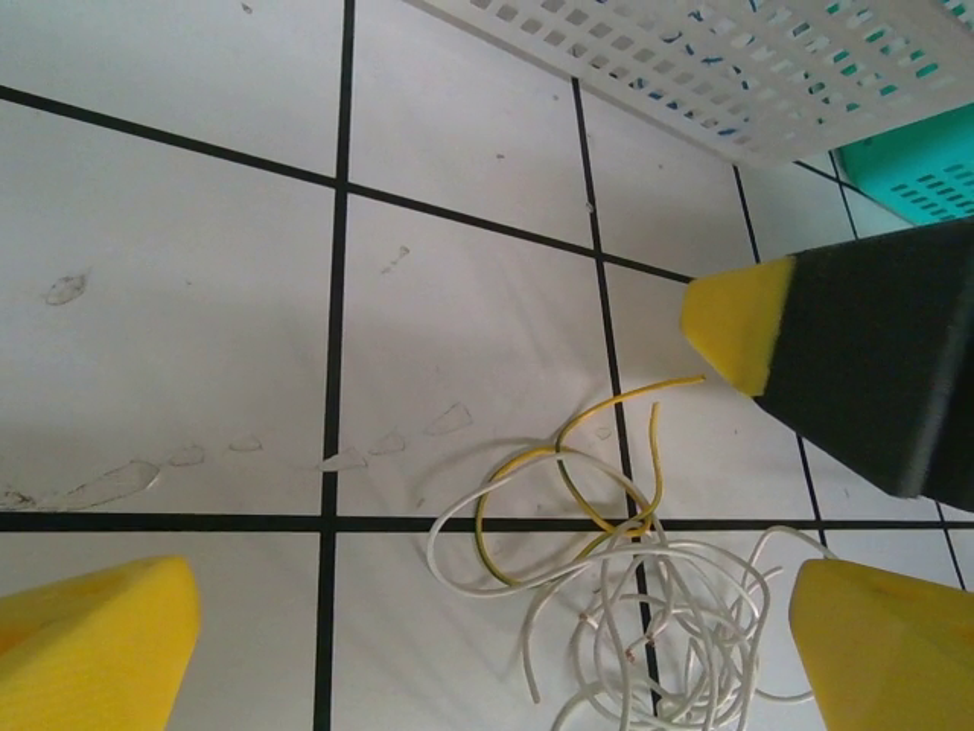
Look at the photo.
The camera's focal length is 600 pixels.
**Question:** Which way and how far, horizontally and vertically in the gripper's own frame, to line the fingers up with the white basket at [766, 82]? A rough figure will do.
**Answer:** right 4 in, up 3 in

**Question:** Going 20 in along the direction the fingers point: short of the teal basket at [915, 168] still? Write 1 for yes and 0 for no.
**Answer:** 0

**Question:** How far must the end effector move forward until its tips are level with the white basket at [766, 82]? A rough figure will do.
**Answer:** 7 in

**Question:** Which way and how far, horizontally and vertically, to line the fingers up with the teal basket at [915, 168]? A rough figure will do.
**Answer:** right 9 in, up 1 in

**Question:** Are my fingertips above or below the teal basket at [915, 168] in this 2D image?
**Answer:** below

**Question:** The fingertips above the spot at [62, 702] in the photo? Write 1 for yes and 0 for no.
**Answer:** 1

